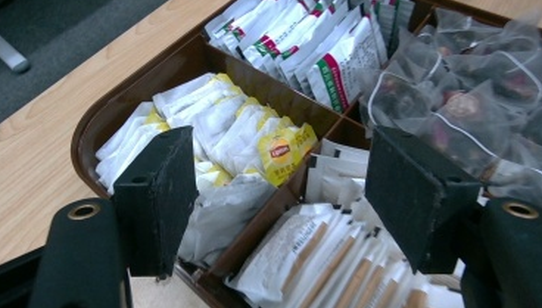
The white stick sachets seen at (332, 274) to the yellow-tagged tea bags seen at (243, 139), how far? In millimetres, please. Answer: about 101 mm
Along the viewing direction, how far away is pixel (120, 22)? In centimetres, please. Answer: about 144.7 cm
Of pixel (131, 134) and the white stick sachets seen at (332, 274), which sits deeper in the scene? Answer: pixel (131, 134)
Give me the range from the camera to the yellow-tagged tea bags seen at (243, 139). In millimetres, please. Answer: about 210 mm
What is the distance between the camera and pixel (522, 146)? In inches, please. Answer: about 6.8 in
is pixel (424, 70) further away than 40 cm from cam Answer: no
